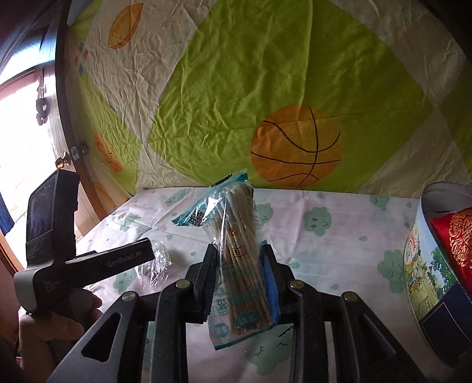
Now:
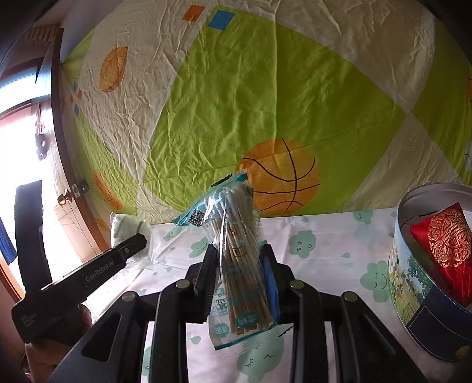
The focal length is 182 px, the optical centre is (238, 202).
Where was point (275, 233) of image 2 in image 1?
[288, 206]
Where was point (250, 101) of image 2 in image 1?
[279, 62]
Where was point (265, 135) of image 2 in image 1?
[291, 99]
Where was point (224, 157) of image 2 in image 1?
[242, 117]
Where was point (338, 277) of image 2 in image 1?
[356, 260]
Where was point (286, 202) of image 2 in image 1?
[302, 175]
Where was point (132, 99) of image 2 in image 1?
[143, 54]
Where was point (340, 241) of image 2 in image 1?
[357, 223]
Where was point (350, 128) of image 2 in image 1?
[379, 107]
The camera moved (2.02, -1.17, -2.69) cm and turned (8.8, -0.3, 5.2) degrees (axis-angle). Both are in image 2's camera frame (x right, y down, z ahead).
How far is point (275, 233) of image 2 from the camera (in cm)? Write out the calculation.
Match in image 1: (288, 206)
Lens distortion: small
Corrected for the turn = (288, 206) rotated by (-8.8, 0.3, -5.2) degrees = (291, 230)
Disparity in x = 291 − 275 = 16 px
Pixels from centre = 291 − 238 = 53 px
Depth = (focal length × move right − pixels from centre × move ahead) ÷ disparity = (182 × 2.02 − 53 × (-2.69)) ÷ 16 = (367.64 − (-142.57)) ÷ 16 = 510.21 ÷ 16 = 31.9 cm
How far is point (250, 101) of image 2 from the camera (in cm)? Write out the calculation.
Match in image 1: (279, 62)
Lens distortion: too large to triangulate
Depth ≈ 23.4 cm
